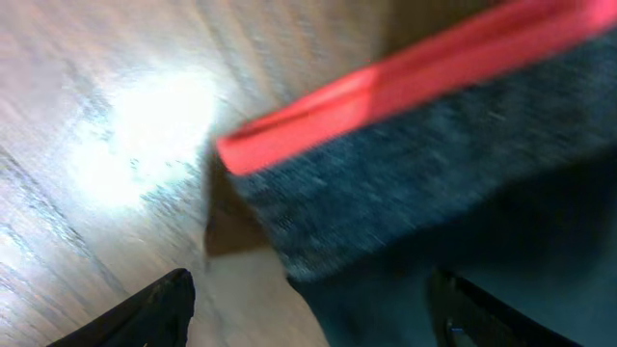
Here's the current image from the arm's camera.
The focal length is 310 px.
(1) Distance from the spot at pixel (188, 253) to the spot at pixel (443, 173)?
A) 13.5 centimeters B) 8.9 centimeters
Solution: B) 8.9 centimeters
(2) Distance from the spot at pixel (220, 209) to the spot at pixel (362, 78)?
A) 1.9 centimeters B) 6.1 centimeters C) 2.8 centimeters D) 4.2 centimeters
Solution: B) 6.1 centimeters
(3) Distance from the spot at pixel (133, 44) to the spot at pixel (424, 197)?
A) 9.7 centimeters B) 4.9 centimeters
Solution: A) 9.7 centimeters
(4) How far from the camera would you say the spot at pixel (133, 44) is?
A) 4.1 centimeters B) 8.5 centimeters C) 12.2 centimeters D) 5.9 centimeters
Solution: B) 8.5 centimeters
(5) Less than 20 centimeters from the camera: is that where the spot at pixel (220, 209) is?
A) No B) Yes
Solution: B) Yes
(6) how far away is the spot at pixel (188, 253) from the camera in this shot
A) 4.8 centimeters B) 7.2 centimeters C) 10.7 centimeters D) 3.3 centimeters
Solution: C) 10.7 centimeters
